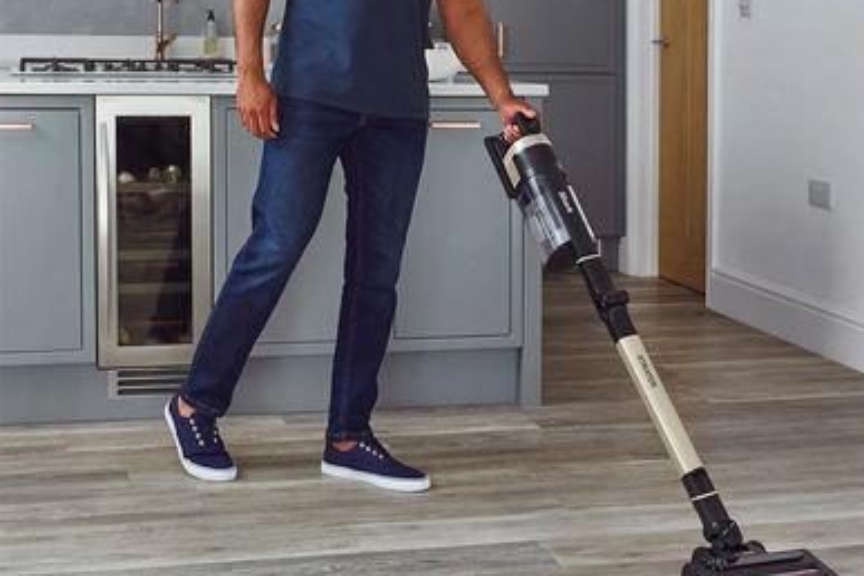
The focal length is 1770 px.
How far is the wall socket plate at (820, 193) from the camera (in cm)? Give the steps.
Edge pixels: (819, 179), (819, 209)
Real size ≈ 9.1 cm
Size in the image = 209 − 179 = 30 px
Depth = focal length × real size ÷ size in the image = 1770 × 9.1 ÷ 30 = 536.9 cm
